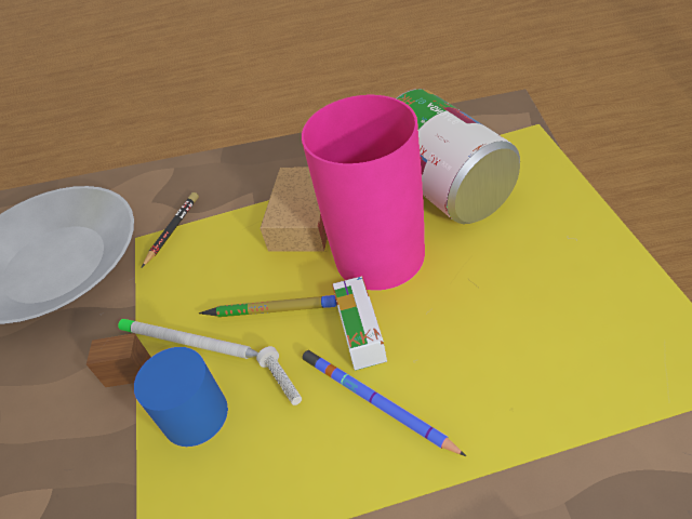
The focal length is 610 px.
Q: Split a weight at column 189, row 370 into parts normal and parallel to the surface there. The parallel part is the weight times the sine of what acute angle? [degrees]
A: approximately 0 degrees
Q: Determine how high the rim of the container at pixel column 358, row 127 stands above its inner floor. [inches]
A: approximately 4.6 inches
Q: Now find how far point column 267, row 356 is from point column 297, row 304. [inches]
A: approximately 2.0 inches
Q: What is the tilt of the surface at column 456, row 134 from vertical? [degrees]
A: approximately 82 degrees
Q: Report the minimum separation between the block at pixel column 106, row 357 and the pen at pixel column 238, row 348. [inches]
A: approximately 0.6 inches
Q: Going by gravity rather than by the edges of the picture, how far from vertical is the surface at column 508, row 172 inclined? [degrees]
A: approximately 0 degrees
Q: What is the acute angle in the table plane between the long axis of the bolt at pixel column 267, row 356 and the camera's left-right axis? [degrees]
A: approximately 58 degrees
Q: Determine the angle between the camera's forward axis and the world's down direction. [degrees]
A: approximately 43 degrees
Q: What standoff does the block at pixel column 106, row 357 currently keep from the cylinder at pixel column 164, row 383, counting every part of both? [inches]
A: approximately 1.1 inches
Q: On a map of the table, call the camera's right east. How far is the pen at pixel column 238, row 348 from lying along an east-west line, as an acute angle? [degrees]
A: approximately 19 degrees
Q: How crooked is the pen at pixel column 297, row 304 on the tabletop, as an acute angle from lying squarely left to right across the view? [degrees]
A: approximately 0 degrees
